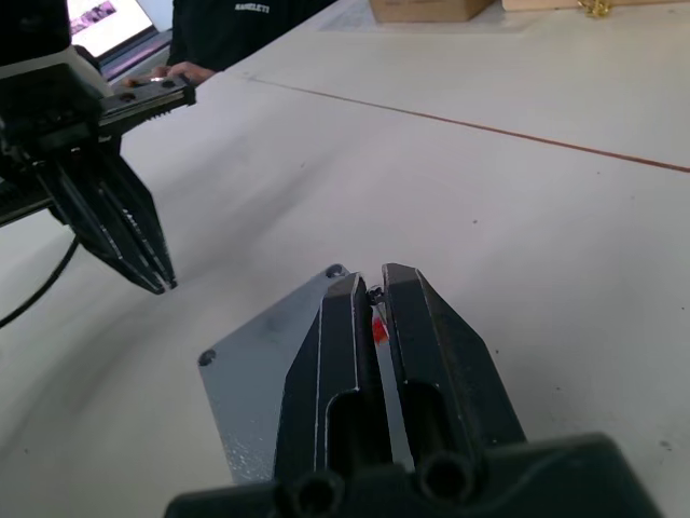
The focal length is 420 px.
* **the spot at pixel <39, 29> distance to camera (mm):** 148
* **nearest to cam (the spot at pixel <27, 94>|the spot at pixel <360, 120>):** spot at pixel <27, 94>
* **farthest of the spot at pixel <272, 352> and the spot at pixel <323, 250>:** spot at pixel <323, 250>
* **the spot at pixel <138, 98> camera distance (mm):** 181
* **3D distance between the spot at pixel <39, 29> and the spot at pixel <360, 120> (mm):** 253
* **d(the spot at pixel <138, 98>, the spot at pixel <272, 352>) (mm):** 124
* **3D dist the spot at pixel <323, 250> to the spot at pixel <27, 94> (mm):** 155
